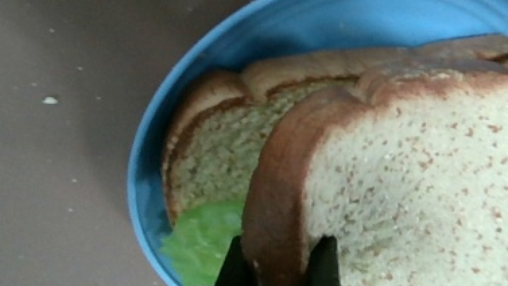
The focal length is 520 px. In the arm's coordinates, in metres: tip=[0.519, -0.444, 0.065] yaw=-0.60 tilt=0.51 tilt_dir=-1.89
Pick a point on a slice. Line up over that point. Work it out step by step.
Slice: pixel (453, 174)
Where the gripper would land: (283, 266)
Offset right in the picture ~ 0.055 m
Offset up in the picture ~ 0.023 m
Picture right, in the arm's axes = (cos(yaw), sin(yaw)) = (cos(-0.60), sin(-0.60)) = (0.825, -0.565)
Picture up, in the arm's axes = (-sin(yaw), cos(yaw)) = (0.565, 0.825)
Move = offset right * picture right + offset up * picture up = 0.055 * (0.825, -0.565) + 0.023 * (0.565, 0.825) = (0.058, -0.012) m
Target = tip + move = (0.519, -0.444) + (0.058, -0.012) = (0.577, -0.456) m
Length of the move = sqrt(0.058**2 + (-0.012)**2) = 0.059 m
Lined up before the move (within 0.02 m)? 0.059 >= 0.02, so no
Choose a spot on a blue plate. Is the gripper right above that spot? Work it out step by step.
Blue plate: pixel (384, 2)
Where the gripper would land: (283, 266)
Offset right in the picture ~ 0.048 m
Offset up in the picture ~ 0.055 m
Picture right, in the arm's axes = (cos(yaw), sin(yaw)) = (cos(-0.60), sin(-0.60)) = (0.825, -0.565)
Picture up, in the arm's axes = (-sin(yaw), cos(yaw)) = (0.565, 0.825)
Move = offset right * picture right + offset up * picture up = 0.048 * (0.825, -0.565) + 0.055 * (0.565, 0.825) = (0.071, 0.018) m
Target = tip + move = (0.519, -0.444) + (0.071, 0.018) = (0.590, -0.426) m
Length of the move = sqrt(0.071**2 + 0.018**2) = 0.073 m
Lined up (within 0.02 m)? 0.073 >= 0.02, so no
